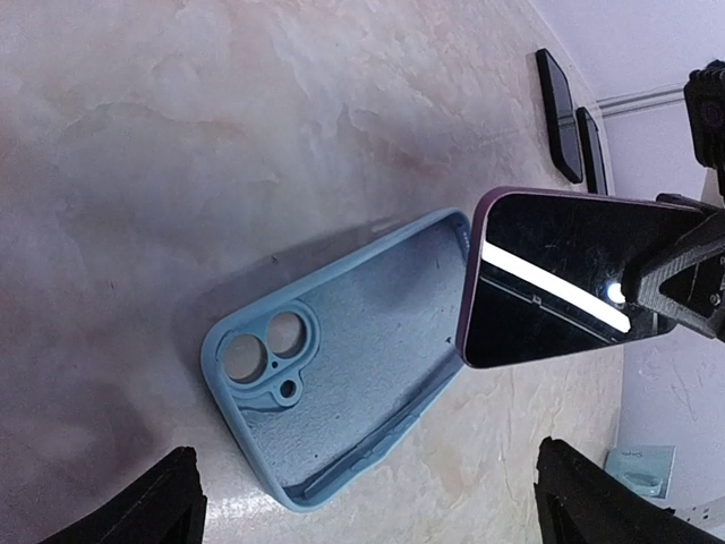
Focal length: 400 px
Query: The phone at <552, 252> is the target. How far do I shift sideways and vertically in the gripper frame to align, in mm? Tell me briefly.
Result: Shift 69 mm right and 33 mm up.
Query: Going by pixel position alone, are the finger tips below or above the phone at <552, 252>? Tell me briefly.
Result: In the picture, the finger tips are below the phone at <552, 252>.
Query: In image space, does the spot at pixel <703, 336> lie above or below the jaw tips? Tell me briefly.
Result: In the image, the spot at pixel <703, 336> is above the jaw tips.
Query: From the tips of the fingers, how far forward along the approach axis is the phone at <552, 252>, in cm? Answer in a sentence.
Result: The approach-axis offset between the TCP and the phone at <552, 252> is 6 cm.
